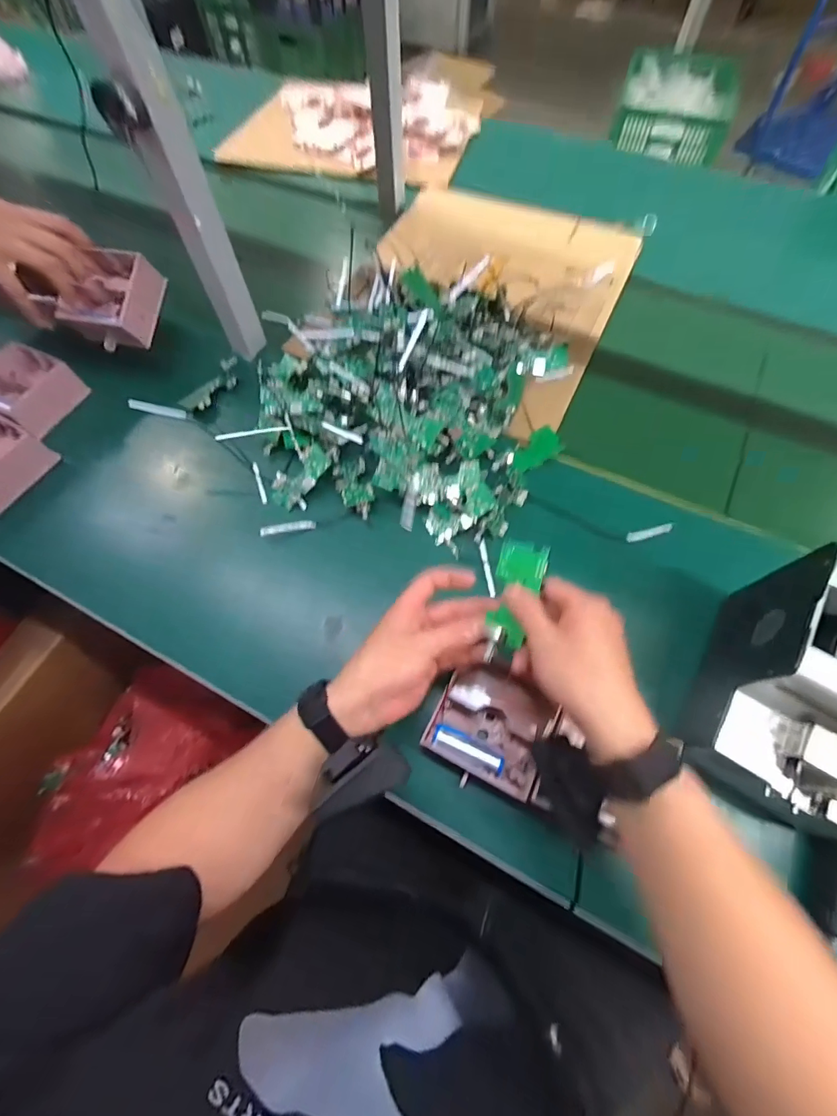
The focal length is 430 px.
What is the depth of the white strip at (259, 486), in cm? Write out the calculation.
Opposite edges: (254, 462), (265, 504)
True size ≈ 5.6 cm
Apparent size = √((265 − 254)² + (504 − 462)²) = 43 px
Distance = focal length × true size / apparent size = 430 × 5.6 / 43 = 56.0 cm
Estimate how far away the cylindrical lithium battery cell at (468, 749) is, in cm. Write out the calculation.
Opposite edges: (434, 732), (503, 766)
True size ≈ 7.2 cm
Apparent size = √((503 − 434)² + (766 − 732)²) = 77 px
Distance = focal length × true size / apparent size = 430 × 7.2 / 77 = 40.2 cm
